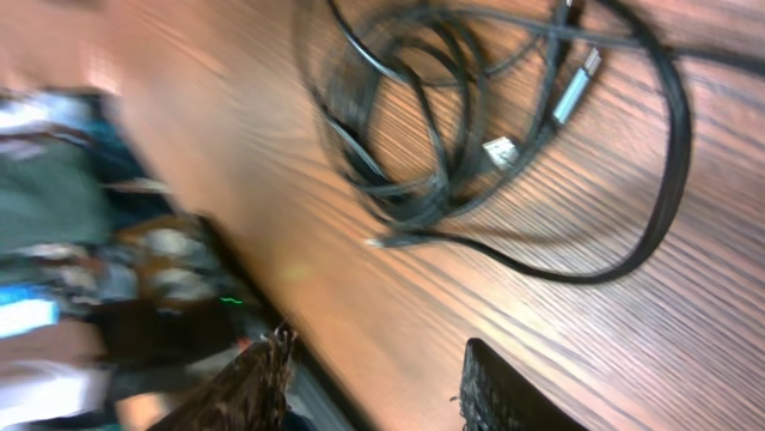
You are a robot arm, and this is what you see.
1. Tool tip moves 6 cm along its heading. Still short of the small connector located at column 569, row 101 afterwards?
yes
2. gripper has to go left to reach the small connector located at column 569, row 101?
no
